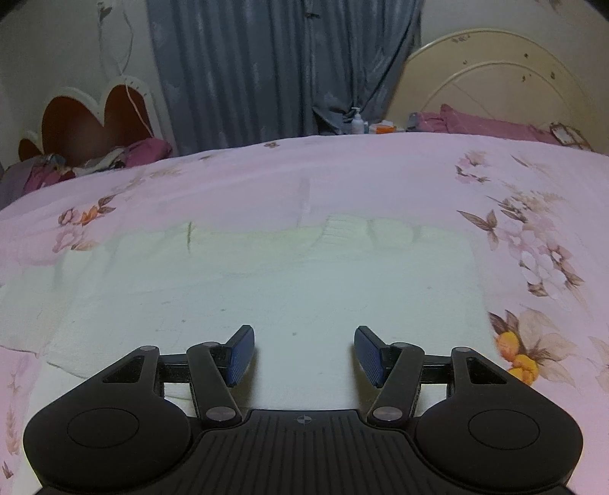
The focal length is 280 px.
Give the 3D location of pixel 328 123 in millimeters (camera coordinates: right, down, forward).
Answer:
(115, -680, 1262)

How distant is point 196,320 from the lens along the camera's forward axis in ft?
0.659

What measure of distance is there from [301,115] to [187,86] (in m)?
0.610

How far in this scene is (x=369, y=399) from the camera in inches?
5.68

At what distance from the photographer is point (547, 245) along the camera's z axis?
0.728 ft

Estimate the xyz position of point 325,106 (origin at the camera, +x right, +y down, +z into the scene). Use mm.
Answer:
(100, -778, 1253)

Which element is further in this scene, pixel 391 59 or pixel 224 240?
pixel 391 59

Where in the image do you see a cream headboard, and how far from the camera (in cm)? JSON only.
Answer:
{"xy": [495, 76], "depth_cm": 102.5}

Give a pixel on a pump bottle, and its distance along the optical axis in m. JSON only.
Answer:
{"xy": [357, 121], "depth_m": 1.190}

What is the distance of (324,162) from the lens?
0.355 meters

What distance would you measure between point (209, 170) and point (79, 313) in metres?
0.258

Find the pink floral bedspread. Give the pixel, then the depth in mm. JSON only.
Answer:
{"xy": [419, 179], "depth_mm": 319}

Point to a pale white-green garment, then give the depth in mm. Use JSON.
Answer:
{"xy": [289, 282], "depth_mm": 222}

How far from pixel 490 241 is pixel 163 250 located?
32.8cm

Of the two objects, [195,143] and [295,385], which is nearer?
[295,385]

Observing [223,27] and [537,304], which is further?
[223,27]

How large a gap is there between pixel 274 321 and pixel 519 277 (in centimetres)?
21.7

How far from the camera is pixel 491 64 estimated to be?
3.213 feet

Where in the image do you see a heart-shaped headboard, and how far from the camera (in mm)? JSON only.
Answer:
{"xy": [95, 118], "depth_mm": 1158}

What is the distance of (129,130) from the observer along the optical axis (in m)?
1.251

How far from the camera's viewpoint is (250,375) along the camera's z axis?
169mm

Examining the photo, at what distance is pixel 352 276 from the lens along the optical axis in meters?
0.221
